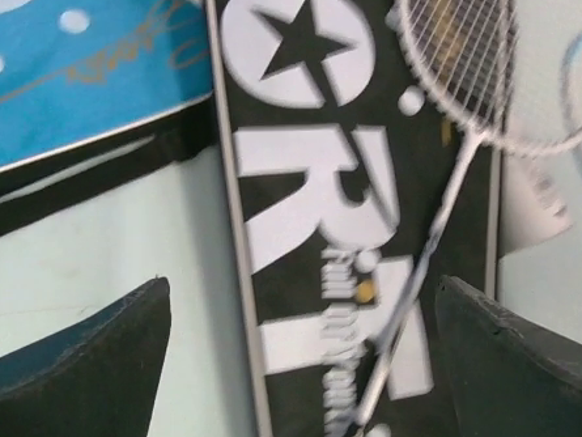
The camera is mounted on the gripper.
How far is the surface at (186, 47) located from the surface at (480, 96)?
Approx. 21.3 cm
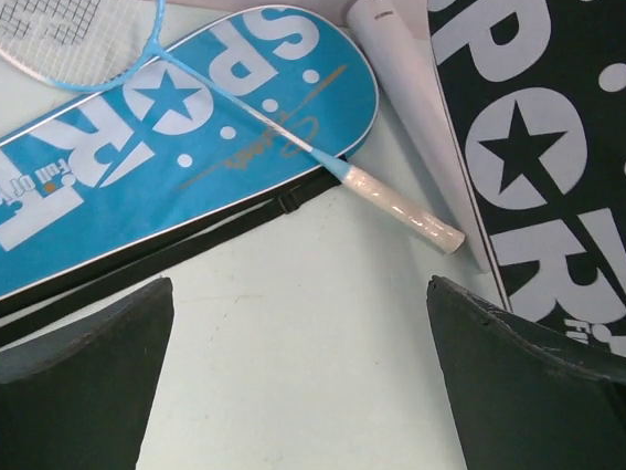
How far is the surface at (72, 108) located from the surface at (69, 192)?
Approx. 10.2 cm
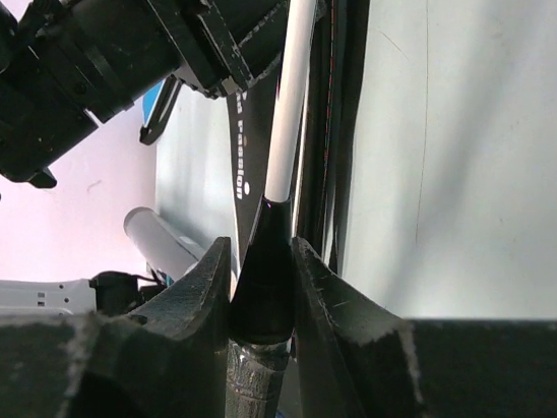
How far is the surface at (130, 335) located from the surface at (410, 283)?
Approx. 20.8 cm
